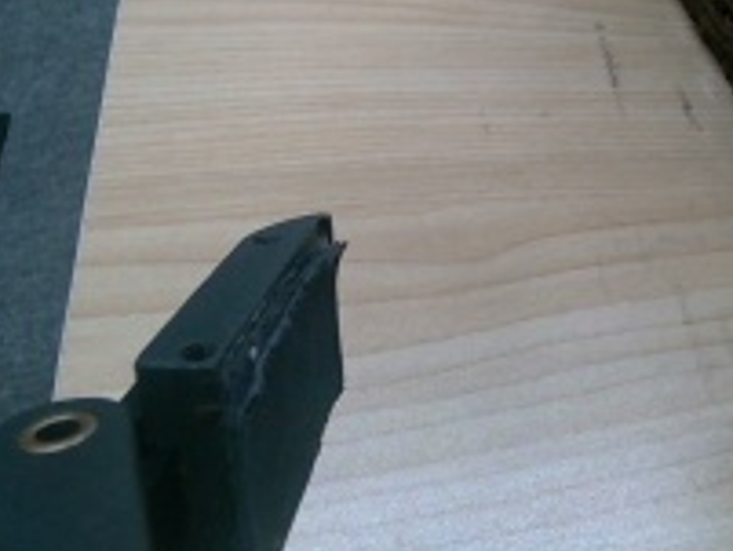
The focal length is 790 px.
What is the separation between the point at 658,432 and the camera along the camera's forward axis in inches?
6.77

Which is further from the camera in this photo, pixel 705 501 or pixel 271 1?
pixel 271 1

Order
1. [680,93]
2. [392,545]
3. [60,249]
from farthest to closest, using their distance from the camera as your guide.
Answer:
[60,249] > [680,93] > [392,545]

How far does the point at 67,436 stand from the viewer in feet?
0.233

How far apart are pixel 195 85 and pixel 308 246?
0.499 feet

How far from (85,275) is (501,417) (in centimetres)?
10.3

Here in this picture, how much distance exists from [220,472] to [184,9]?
0.677ft

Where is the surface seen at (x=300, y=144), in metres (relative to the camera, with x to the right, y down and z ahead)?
(-0.017, -0.036, 0.219)

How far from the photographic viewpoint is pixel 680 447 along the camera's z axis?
17.0 centimetres

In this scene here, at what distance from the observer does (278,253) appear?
0.297ft

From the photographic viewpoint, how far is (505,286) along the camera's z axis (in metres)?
0.193

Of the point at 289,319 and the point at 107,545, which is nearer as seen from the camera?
the point at 107,545

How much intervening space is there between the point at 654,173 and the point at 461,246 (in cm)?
6.1

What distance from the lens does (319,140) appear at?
0.219 m

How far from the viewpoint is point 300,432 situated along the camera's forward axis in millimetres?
89

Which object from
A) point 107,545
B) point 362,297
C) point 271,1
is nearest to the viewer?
point 107,545

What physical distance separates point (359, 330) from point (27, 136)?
93.8cm

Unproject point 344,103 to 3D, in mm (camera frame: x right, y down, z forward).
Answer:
(-6, -49, 226)

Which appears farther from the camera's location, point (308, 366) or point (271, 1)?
point (271, 1)

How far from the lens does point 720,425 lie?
0.172 meters

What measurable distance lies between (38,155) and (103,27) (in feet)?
0.734

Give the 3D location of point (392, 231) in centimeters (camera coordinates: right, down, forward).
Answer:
(0.7, -1.1, 20.3)

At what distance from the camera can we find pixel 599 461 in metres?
0.169
